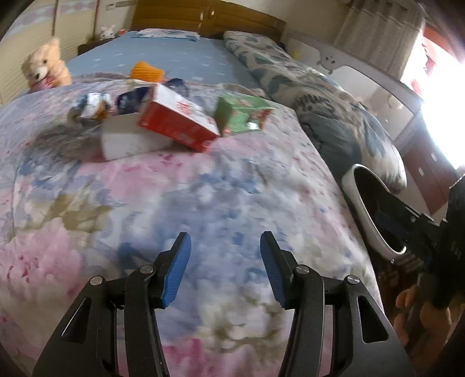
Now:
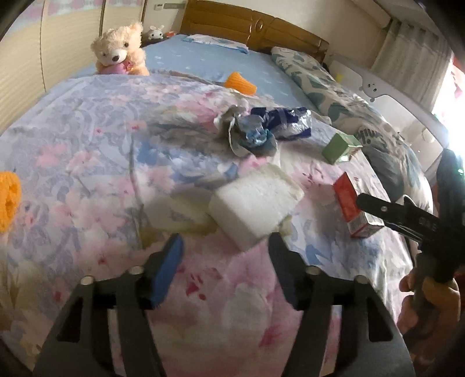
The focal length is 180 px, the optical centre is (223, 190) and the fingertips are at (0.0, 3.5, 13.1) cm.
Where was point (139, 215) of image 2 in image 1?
[10, 217]
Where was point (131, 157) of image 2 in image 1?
[17, 171]
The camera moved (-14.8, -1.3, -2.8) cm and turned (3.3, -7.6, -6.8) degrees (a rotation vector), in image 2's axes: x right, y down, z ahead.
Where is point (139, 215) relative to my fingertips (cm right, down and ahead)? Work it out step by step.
Match in image 1: (10, 217)
Lens distortion: too large to triangulate
Depth by eye ≈ 13.5 cm
Right of the camera ≈ -6.9 cm
Down from the camera ≈ 2.1 cm
Offset = (right, down, depth) - fingertips = (-6.9, 2.1, 13.5) - (0.0, 3.5, 13.1) = (-6.9, -1.4, 0.4) cm
Between the fingers? no
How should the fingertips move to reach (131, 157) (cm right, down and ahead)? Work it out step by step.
Match in image 1: (17, 171)
Lens distortion: too large to triangulate
Depth by eye ≈ 17.1 cm
Right of the camera ≈ -9.8 cm
Down from the camera ≈ -3.5 cm
Offset = (right, down, depth) - fingertips = (-9.8, -3.5, 17.1) - (0.0, 3.5, 13.1) = (-9.8, -7.0, 4.0) cm
Between the fingers? no
